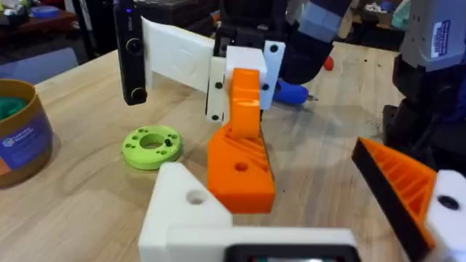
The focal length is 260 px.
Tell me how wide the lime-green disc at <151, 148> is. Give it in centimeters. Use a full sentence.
The lime-green disc at <151, 148> measures 8.6 cm across.

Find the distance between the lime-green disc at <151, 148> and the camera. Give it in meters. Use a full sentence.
Along the camera's viewing axis, the lime-green disc at <151, 148> is 0.422 m out.

